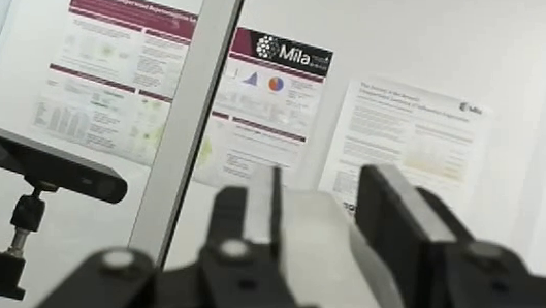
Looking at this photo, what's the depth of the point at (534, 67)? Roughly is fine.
Estimated at 2.6 m.
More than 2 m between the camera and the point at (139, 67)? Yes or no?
yes
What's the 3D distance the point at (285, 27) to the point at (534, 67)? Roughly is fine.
Somewhere around 0.8 m.
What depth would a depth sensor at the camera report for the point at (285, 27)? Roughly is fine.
2.6 m.
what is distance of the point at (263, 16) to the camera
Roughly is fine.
Around 2.6 m.
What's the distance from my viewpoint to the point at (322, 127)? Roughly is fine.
Approximately 2.6 m.
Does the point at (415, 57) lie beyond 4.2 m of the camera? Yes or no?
no
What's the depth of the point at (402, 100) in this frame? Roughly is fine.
Somewhere near 2.6 m.
